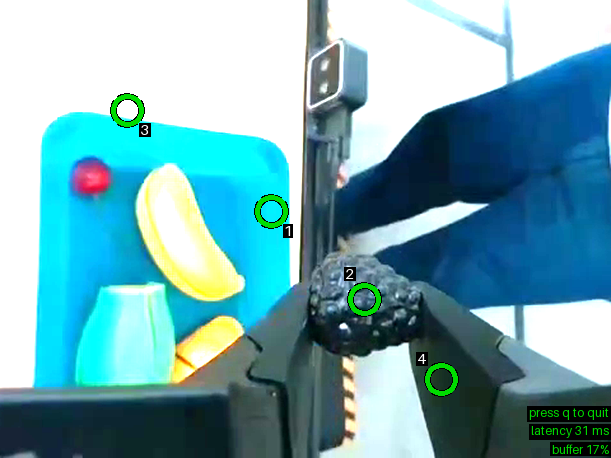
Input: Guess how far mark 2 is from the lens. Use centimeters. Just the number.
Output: 9.2
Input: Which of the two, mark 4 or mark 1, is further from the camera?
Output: mark 1
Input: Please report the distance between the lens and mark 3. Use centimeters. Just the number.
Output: 27.9
